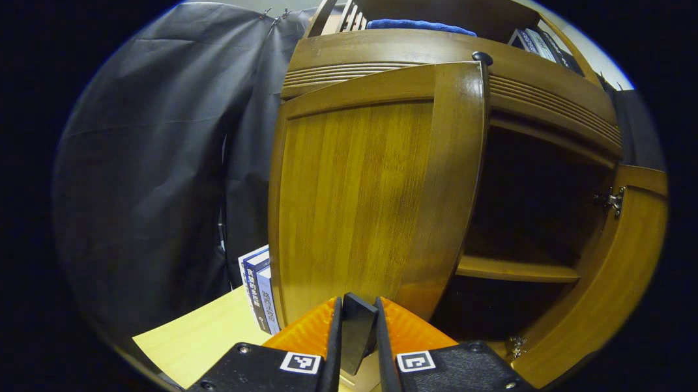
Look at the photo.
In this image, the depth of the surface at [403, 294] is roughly 13.2 cm.
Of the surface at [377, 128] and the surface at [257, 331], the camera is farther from the surface at [257, 331].
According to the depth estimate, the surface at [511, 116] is 16.4 cm from the camera.
